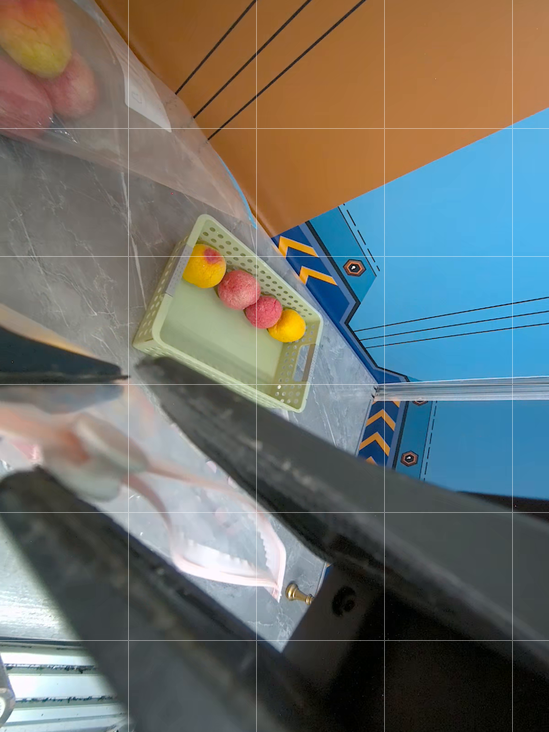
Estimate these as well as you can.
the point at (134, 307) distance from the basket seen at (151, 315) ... 5 centimetres
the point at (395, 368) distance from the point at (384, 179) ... 52 centimetres
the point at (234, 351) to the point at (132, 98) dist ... 35 centimetres
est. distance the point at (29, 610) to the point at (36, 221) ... 44 centimetres
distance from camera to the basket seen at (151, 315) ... 42 centimetres
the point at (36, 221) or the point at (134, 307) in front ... The point at (36, 221)
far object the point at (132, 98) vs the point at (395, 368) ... The point at (395, 368)
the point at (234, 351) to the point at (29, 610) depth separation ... 23 centimetres
